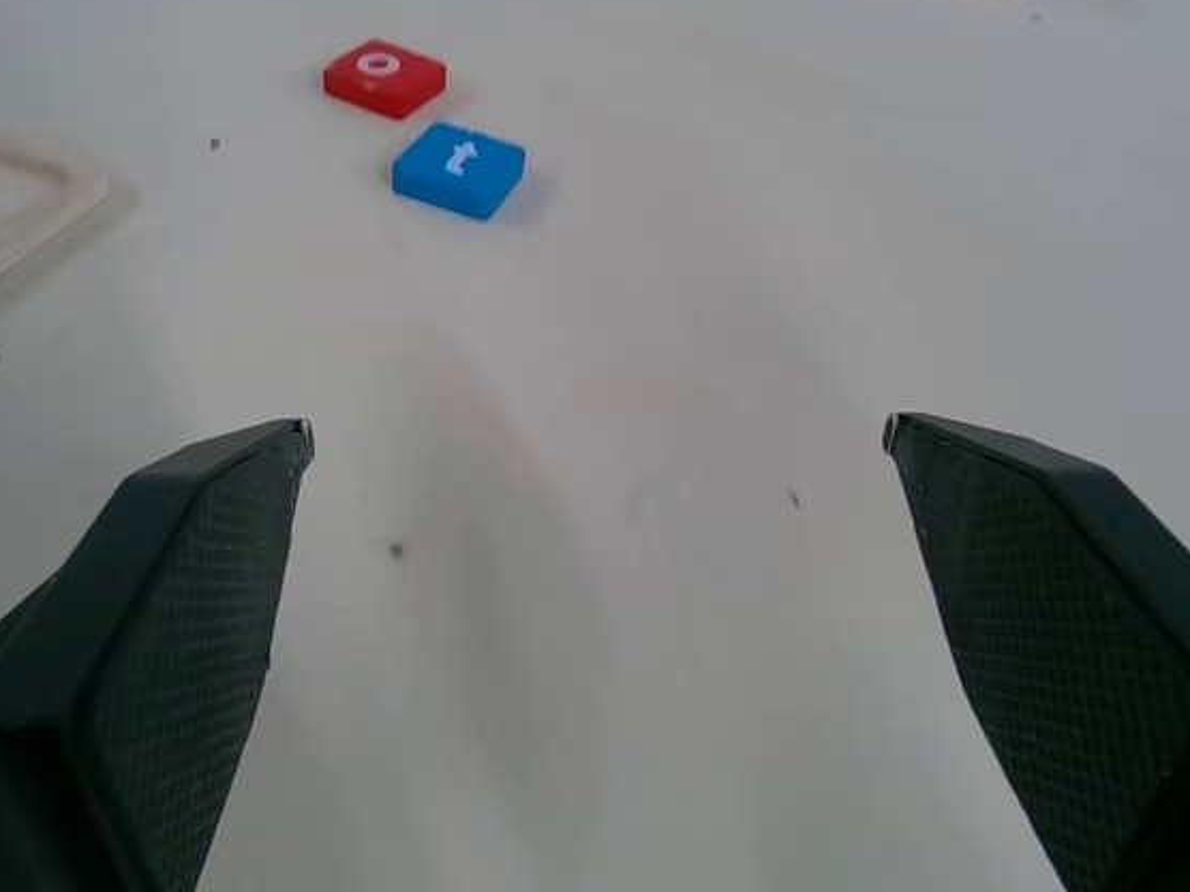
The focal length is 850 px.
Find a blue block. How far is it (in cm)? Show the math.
Pixel: (456, 170)
Edges: (404, 151), (512, 187)
Size in pixels = √((512 - 404)² + (187 - 151)²) = 114 px
Actual size ≈ 3.4 cm
Distance from the camera = focal length · actual size / size in pixels = 850 · 3.4 / 114 = 25.4 cm
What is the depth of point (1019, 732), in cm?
7.6
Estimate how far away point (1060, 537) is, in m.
0.07
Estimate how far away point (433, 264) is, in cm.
23.4
